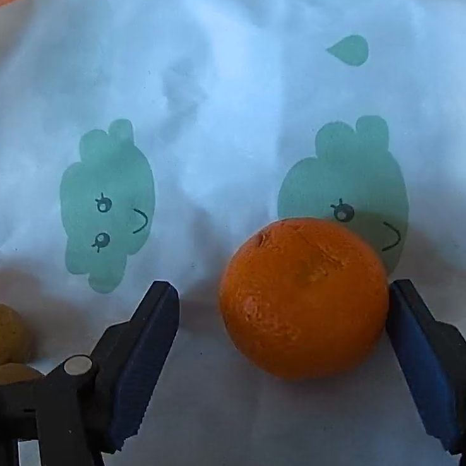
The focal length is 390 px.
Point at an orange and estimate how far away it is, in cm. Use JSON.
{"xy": [304, 302], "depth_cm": 9.1}
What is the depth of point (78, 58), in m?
0.147
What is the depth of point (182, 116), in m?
0.141
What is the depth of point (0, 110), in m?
0.145
